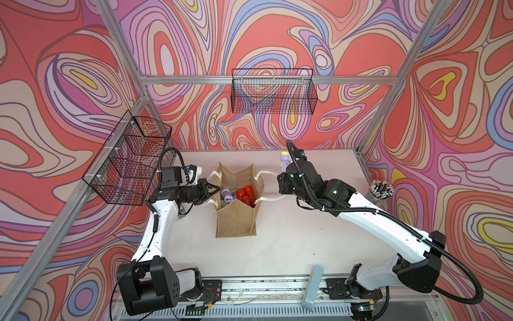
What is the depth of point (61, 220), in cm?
54.0
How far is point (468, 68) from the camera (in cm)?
62.0
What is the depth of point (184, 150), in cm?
124.7
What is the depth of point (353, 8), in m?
0.735
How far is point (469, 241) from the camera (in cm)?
62.0
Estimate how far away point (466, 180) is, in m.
0.623
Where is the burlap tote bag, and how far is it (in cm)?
(239, 219), 81.3 cm
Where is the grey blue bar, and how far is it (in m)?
(317, 270), 0.773 m
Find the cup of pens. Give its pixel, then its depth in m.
(380, 189), 0.864 m
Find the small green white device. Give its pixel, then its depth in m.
(178, 216), 0.915 m
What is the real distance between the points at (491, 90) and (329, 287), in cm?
80.4
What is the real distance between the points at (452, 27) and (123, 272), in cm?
119.4
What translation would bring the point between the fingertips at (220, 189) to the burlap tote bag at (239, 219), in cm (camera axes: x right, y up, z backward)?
7.3, -12.7, -2.4
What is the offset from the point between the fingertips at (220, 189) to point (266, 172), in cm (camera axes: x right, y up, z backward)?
18.5, 6.5, -3.6
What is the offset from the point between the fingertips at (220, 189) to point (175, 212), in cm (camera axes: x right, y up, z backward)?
-8.3, -4.2, 23.4
